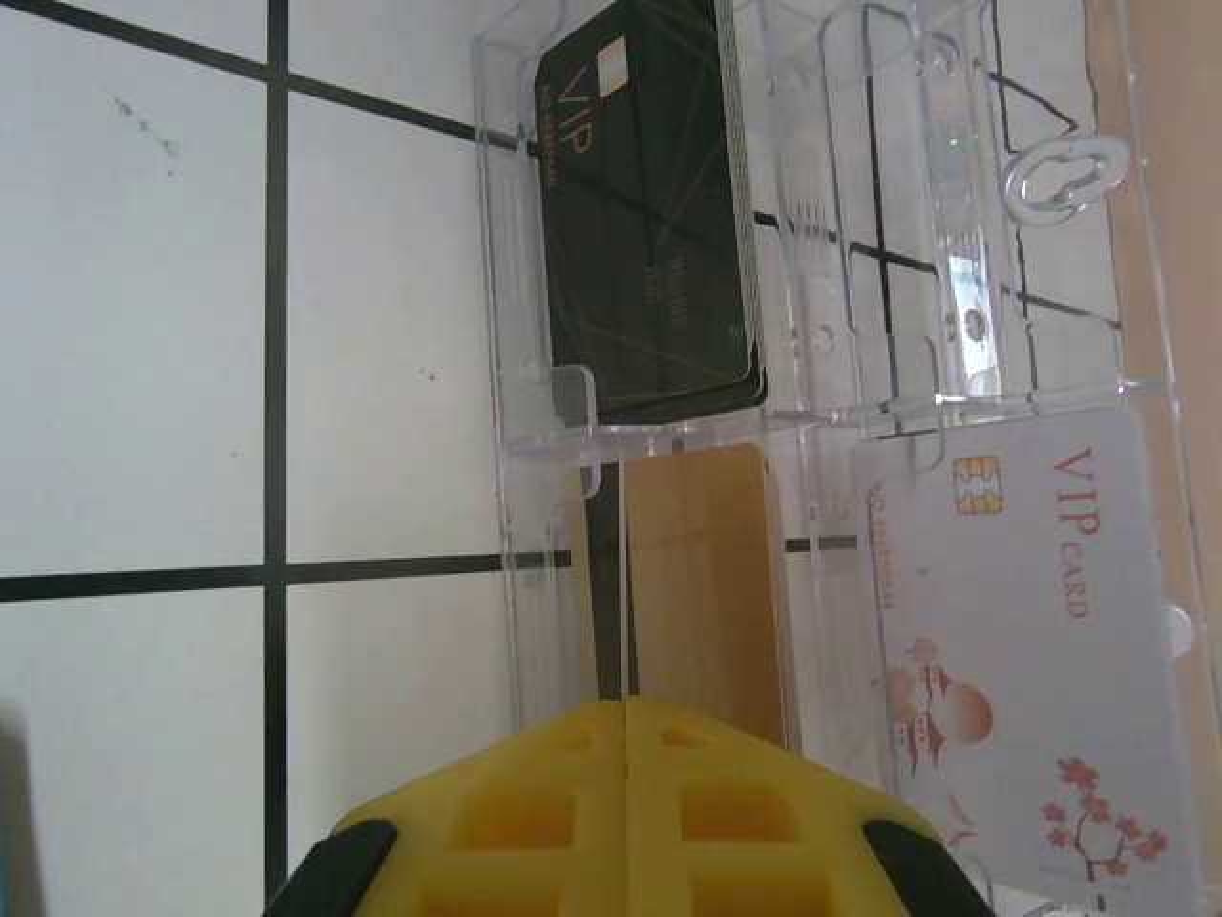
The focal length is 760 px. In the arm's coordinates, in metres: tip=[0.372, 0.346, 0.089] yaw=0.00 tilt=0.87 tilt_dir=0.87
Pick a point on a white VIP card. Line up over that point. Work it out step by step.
White VIP card: at (1032, 652)
Where the gripper would land: (402, 690)
Error right in the image ≈ 0.092 m
Error up in the image ≈ 0.006 m
Image right, in the arm's axes = (cos(yaw), sin(yaw)) = (cos(0.00), sin(0.00)) = (1.000, 0.000)
Image up, in the arm's axes = (-sin(yaw), cos(yaw)) = (0.000, 1.000)
Move = error right · image right + error up · image up = 0.092 · (1.000, 0.000) + 0.006 · (0.000, 1.000) = (0.092, 0.006) m
New position = tip + move = (0.372, 0.346) + (0.092, 0.006) = (0.464, 0.352) m
Length of the move = √(0.092² + 0.006²) = 0.092 m
Lined up before the move (within 0.02 m)? 0.092 ≥ 0.02, so no
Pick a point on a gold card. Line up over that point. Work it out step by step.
Gold card: at (707, 575)
Where the gripper would land: (402, 690)
Error right in the image ≈ 0.043 m
Error up in the image ≈ 0.022 m
Image right, in the arm's axes = (cos(yaw), sin(yaw)) = (cos(0.00), sin(0.00)) = (1.000, 0.000)
Image up, in the arm's axes = (-sin(yaw), cos(yaw)) = (0.000, 1.000)
Move = error right · image right + error up · image up = 0.043 · (1.000, 0.000) + 0.022 · (0.000, 1.000) = (0.043, 0.022) m
New position = tip + move = (0.372, 0.346) + (0.043, 0.022) = (0.415, 0.368) m
Length of the move = √(0.043² + 0.022²) = 0.048 m
Lined up before the move (within 0.02 m)? 0.048 ≥ 0.02, so no
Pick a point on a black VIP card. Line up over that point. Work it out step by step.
Black VIP card: at (650, 230)
Where the gripper would land: (402, 690)
Error right in the image ≈ 0.035 m
Error up in the image ≈ 0.093 m
Image right, in the arm's axes = (cos(yaw), sin(yaw)) = (cos(0.00), sin(0.00)) = (1.000, 0.000)
Image up, in the arm's axes = (-sin(yaw), cos(yaw)) = (0.000, 1.000)
Move = error right · image right + error up · image up = 0.035 · (1.000, 0.000) + 0.093 · (0.000, 1.000) = (0.035, 0.093) m
New position = tip + move = (0.372, 0.346) + (0.035, 0.093) = (0.407, 0.439) m
Length of the move = √(0.035² + 0.093²) = 0.099 m
Lined up before the move (within 0.02 m)? 0.099 ≥ 0.02, so no
